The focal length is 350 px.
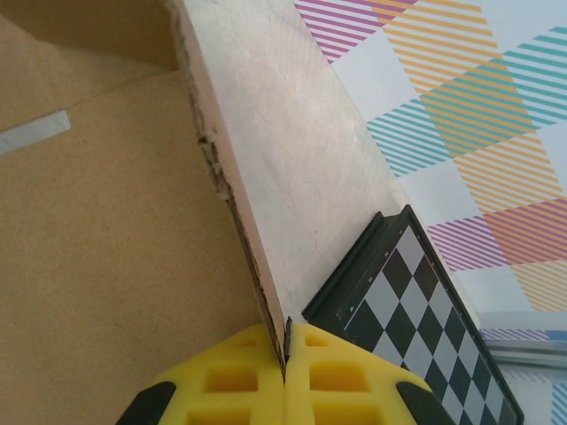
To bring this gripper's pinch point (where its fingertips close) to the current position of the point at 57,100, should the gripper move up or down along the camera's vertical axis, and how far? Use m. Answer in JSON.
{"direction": "up", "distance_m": 0.095}

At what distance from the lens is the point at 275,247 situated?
32.0 cm

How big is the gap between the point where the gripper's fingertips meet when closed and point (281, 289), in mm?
222

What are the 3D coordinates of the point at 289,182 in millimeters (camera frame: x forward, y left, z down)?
(348, -10, -31)

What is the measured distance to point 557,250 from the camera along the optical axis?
0.42 meters

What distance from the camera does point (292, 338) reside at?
79 millimetres

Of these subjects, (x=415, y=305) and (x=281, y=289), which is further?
(x=415, y=305)

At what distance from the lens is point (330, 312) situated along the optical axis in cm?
30.5

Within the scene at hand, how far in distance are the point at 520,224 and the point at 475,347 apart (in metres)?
0.16

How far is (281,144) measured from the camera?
1.155 feet

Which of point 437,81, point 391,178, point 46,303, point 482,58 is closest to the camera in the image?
point 46,303

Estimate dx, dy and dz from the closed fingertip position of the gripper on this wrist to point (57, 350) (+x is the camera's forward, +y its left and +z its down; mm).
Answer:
(73, 108, 31)

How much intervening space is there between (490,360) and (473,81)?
1.149 ft

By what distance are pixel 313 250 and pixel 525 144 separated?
10.15 inches

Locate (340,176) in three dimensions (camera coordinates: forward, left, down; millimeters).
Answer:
(402, -71, -43)

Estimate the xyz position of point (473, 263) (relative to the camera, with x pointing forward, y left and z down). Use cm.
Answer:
(49.6, -27.9, 7.1)

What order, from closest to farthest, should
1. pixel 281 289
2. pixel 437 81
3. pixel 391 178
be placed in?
pixel 281 289 < pixel 437 81 < pixel 391 178

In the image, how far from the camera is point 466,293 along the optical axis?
0.53 meters

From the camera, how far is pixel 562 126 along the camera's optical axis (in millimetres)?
345

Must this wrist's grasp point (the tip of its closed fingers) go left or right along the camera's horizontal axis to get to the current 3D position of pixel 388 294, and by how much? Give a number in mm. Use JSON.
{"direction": "right", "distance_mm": 106}

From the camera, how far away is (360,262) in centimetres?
35.3

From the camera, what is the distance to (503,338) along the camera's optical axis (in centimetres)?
54.7

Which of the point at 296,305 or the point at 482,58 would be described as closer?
the point at 296,305

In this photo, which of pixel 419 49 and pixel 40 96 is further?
pixel 419 49

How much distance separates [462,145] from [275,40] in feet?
0.81

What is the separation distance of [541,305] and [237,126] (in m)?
0.48

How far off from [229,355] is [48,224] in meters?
0.15
